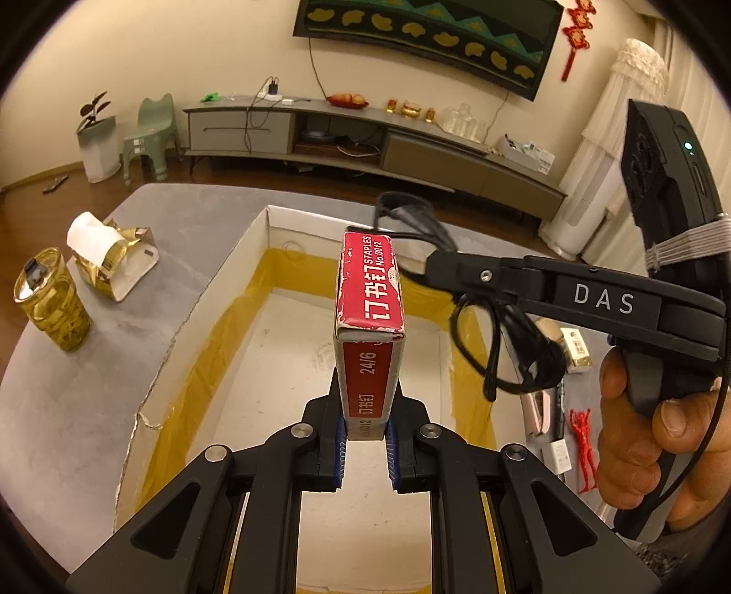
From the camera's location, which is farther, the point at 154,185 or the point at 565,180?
the point at 565,180

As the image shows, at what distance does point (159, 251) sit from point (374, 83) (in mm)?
1518

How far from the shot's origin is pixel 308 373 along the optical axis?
0.270 m

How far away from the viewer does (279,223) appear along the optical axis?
25.0 centimetres

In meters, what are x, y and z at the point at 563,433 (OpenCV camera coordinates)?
(0.250, 0.161, 0.255)

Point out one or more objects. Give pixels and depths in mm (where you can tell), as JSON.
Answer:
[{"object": "grey counter", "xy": [92, 402]}, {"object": "low media cabinet", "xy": [366, 137], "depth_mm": 1468}, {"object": "gold patterned cup", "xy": [53, 306]}, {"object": "gold tissue holder", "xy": [110, 256]}, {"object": "green stool", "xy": [151, 133], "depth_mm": 1063}, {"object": "open white container", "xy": [256, 256], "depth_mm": 247}]

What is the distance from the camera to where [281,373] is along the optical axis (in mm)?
265

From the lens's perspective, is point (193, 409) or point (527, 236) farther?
point (527, 236)

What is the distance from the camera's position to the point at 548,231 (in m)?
1.546

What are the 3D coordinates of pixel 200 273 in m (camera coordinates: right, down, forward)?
(-0.213, -0.040, 0.329)

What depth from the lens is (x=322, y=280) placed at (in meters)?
0.297

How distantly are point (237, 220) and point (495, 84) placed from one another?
1.705m

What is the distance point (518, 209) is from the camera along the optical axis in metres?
1.430

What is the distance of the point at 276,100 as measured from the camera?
1116 mm

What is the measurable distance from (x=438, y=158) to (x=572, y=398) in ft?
4.209

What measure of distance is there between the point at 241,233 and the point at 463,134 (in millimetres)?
1461

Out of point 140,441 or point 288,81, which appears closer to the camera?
point 140,441

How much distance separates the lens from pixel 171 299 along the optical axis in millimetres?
293
